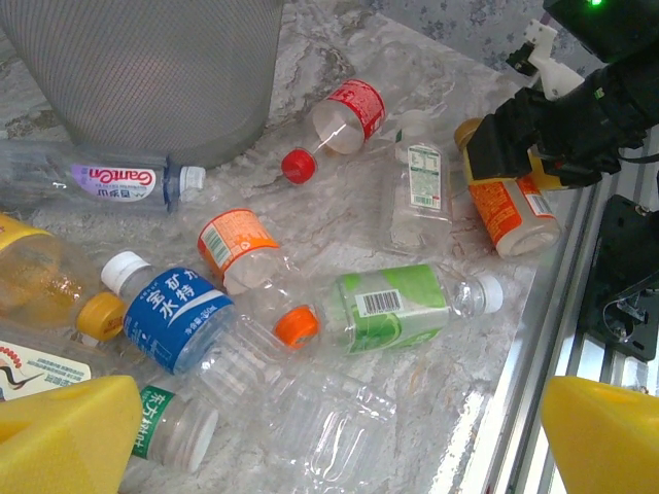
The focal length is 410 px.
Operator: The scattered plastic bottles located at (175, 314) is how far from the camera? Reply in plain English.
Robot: The scattered plastic bottles located at (175, 314) is at a depth of 10.1 in.
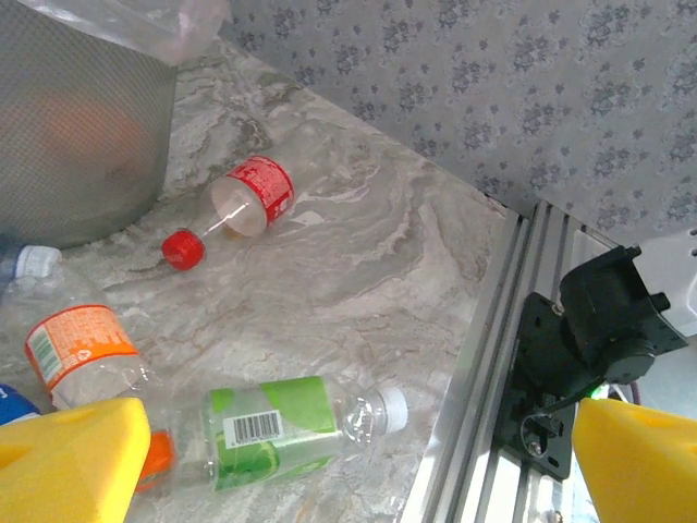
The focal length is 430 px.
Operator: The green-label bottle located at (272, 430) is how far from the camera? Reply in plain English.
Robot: The green-label bottle located at (272, 430) is at a depth of 10.0 in.
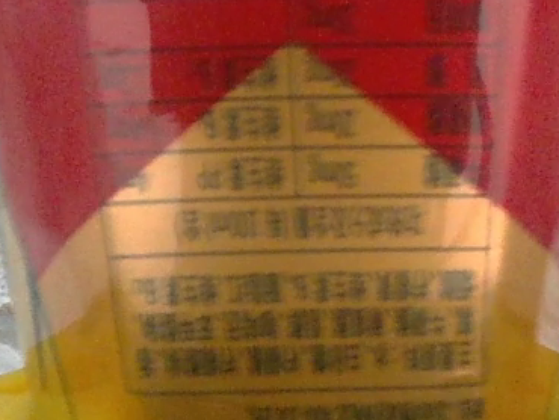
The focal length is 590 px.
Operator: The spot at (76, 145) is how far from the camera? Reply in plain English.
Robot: The spot at (76, 145) is at a depth of 2.1 in.
